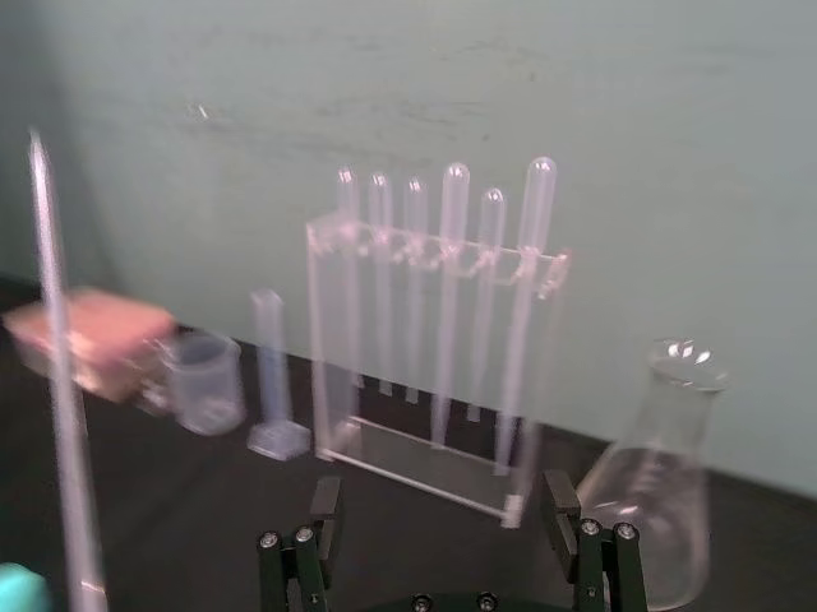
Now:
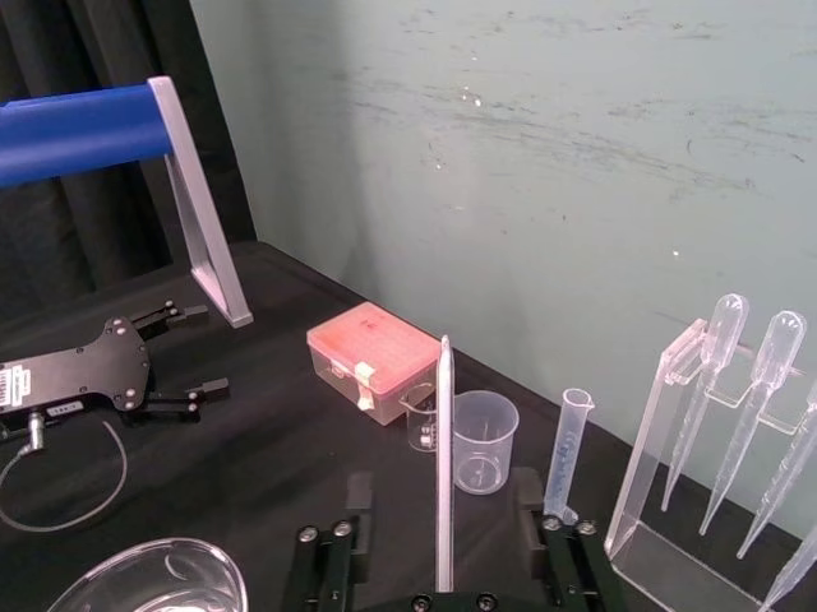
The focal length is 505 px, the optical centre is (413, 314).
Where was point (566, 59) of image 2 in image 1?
[271, 67]
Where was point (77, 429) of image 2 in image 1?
out of view
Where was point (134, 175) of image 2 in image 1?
out of view
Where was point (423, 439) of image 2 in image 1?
[155, 400]
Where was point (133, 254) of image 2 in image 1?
out of view
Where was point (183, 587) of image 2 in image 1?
out of view
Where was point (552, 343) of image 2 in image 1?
[310, 333]
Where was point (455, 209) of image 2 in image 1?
[198, 219]
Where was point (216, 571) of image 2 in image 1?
out of view
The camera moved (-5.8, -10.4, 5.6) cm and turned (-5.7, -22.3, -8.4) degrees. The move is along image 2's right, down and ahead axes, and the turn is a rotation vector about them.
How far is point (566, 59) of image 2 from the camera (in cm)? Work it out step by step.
In image 1: (271, 67)
Lens distortion: small
With the camera's turn undone = (271, 67) rotated by (5.7, 22.3, 8.4) degrees = (511, 2)
Disparity in y = 2 - 59 = -57 px
Pixels from centre = 2 - 314 = -312 px
Depth = (focal length × move down - pixels from centre × move ahead) / disparity = (505 × (-10.4) - (-312) × 5.6) / (-57) = (-5252 - (-1747.2)) / (-57) = -3504.8 / (-57) = 61.5 cm
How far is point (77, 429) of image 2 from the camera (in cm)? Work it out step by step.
In image 1: out of view, so can't triangulate
Estimated depth ≈ 48.4 cm
